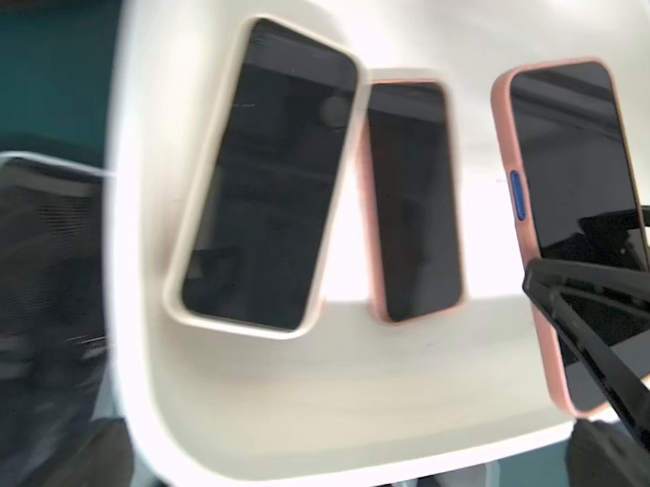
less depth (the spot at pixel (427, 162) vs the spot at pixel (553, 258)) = spot at pixel (553, 258)
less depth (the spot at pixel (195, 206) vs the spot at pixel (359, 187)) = spot at pixel (195, 206)
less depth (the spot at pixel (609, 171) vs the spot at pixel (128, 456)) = spot at pixel (128, 456)
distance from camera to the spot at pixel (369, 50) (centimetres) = 29
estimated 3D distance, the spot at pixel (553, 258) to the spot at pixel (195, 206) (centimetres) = 17
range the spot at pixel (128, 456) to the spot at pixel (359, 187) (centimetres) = 21
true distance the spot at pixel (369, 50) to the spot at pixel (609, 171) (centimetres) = 16
